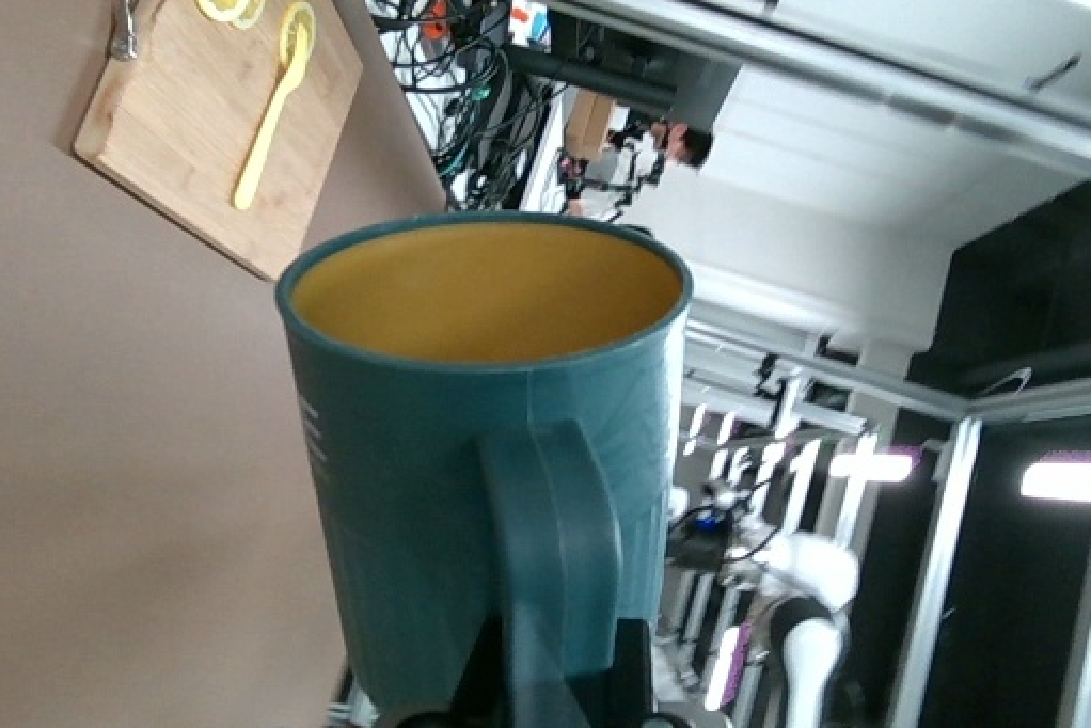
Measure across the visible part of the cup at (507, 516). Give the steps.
Actual size ≈ 6.8 cm
Edge pixels: (319, 497), (665, 532)
Apparent size = sqrt((665 - 319)^2 + (532 - 497)^2) = 348 px
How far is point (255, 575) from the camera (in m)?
1.018
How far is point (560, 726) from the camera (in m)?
0.129
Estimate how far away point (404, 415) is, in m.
0.134
